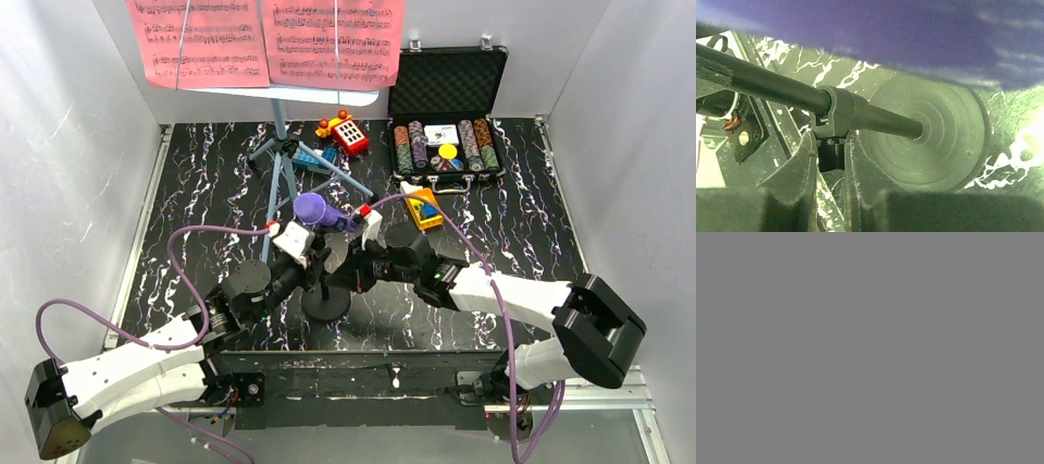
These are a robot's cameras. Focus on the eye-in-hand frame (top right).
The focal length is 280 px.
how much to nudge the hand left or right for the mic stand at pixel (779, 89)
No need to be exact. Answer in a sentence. Laterally, the mic stand at pixel (779, 89) lies away from the gripper tips by 2 centimetres left.
